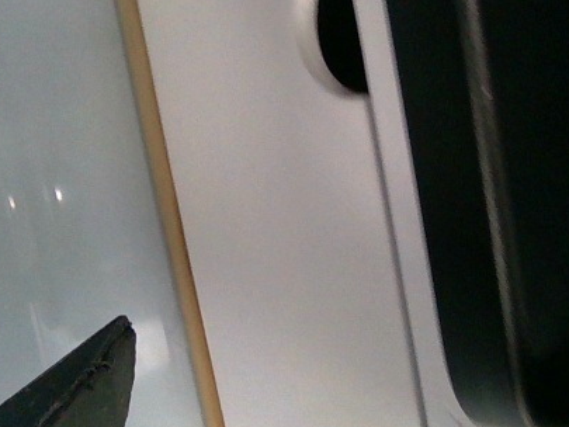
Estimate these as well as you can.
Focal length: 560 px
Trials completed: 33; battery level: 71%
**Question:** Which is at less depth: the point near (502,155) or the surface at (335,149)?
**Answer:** the point near (502,155)

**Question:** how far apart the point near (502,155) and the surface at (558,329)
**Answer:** ~0.030 metres

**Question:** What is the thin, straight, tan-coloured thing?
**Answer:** A tan strip or edge

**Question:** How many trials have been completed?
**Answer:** 33 trials

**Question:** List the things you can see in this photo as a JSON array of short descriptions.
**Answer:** ["shiny pale grey surface", "thin tan strip", "flat white panel", "dark round opening with a pale rim", "white raised edge", "dark area with a faint lighter strip", "dark gripper tip"]

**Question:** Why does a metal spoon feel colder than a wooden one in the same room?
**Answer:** Metal conducts heat away from your hand faster than wood does.

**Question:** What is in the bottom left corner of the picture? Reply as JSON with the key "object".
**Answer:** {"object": "dark tip, likely part of the gripper"}

